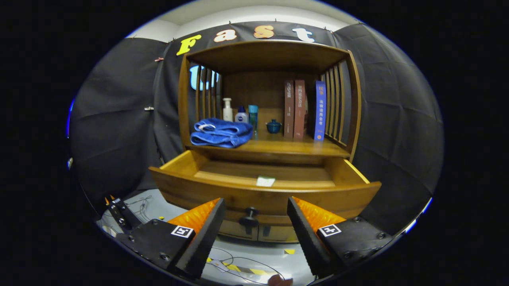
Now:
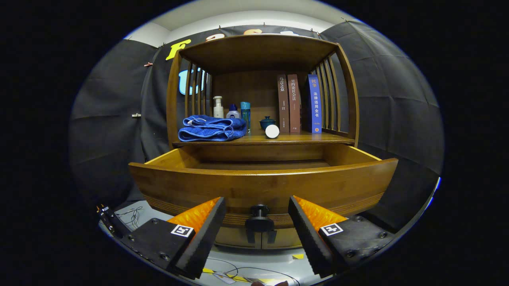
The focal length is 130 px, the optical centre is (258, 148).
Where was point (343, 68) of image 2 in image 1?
[351, 79]
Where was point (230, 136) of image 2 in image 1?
[236, 144]
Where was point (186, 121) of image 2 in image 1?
[197, 126]
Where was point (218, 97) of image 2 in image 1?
[228, 99]
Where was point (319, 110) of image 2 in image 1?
[323, 117]
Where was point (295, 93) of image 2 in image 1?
[301, 100]
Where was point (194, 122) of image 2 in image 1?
[205, 128]
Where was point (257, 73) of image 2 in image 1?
[266, 74]
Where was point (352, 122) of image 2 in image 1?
[351, 136]
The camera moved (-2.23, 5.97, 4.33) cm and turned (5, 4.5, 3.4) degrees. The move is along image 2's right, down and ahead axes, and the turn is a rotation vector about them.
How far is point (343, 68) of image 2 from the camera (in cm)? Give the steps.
Match in image 1: (351, 79)
Lens distortion: too large to triangulate
Depth by eye ≈ 27.5 cm
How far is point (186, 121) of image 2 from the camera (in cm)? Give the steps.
Match in image 1: (197, 126)
Lens distortion: too large to triangulate
Depth by eye ≈ 36.7 cm
